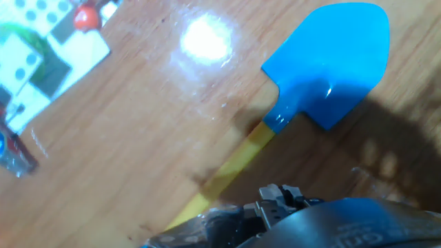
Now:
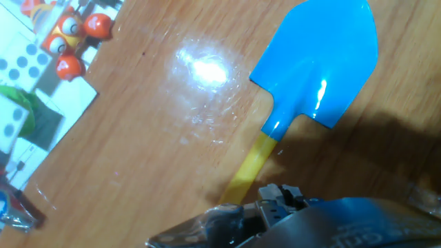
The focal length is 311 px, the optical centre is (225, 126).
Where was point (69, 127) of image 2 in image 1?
[76, 80]
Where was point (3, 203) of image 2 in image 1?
[0, 143]
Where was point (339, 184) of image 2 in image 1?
[322, 182]
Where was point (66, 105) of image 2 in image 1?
[76, 57]
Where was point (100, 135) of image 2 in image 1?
[105, 93]
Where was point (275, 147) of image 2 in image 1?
[272, 139]
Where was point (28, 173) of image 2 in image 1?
[27, 118]
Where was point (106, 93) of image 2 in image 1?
[119, 52]
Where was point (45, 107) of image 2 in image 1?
[55, 55]
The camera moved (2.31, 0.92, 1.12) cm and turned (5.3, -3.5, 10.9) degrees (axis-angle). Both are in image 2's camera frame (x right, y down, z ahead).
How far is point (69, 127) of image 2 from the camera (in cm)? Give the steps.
Match in image 1: (76, 80)
Lens distortion: small
With the camera's turn undone = (76, 80) rotated by (-5.3, 3.5, -10.9) degrees = (96, 136)
Disparity in x = 96 − 69 = 27 px
Pixels from centre = 96 − 225 = -129 px
Depth = (focal length × move right − pixels from centre × move ahead) ÷ disparity = (311 × 2.31 − (-129) × 1.12) ÷ 27 = (718.41 − (-144.48)) ÷ 27 = 862.89 ÷ 27 = 32.0 cm
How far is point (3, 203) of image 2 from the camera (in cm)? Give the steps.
Match in image 1: (0, 143)
Lens distortion: small
With the camera's turn undone = (0, 143) rotated by (-5.3, 3.5, -10.9) degrees = (34, 210)
Disparity in x = 34 − 3 = 31 px
Pixels from centre = 34 − 225 = -191 px
Depth = (focal length × move right − pixels from centre × move ahead) ÷ disparity = (311 × 2.31 − (-191) × 1.12) ÷ 31 = (718.41 − (-213.92)) ÷ 31 = 932.33 ÷ 31 = 30.1 cm
